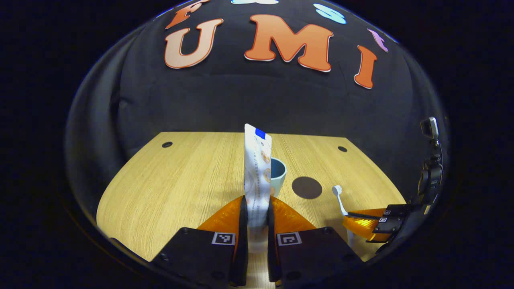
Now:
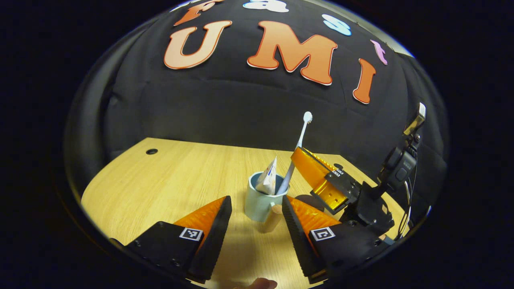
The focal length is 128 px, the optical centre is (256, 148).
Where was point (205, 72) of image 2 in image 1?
[206, 68]
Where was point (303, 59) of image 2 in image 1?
[299, 48]
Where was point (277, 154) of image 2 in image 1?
[282, 138]
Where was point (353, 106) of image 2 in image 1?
[356, 91]
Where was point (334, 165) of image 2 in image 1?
[339, 149]
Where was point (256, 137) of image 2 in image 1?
[262, 124]
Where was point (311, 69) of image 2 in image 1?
[309, 57]
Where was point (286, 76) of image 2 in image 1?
[284, 66]
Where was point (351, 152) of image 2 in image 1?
[356, 135]
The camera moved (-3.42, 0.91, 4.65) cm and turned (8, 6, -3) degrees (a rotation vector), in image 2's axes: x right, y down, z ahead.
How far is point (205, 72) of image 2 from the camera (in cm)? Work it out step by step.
Same point in image 1: (206, 68)
Lens distortion: too large to triangulate
Depth by eye: about 40.0 cm
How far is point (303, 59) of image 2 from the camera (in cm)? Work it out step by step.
Same point in image 1: (299, 48)
Lens distortion: too large to triangulate
Depth by eye: about 38.8 cm
